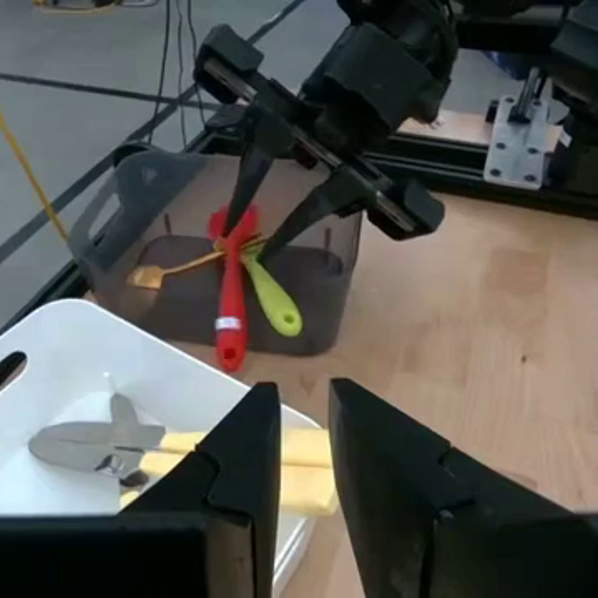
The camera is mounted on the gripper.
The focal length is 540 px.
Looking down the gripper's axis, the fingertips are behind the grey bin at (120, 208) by 13 inches.
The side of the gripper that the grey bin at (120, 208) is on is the left.
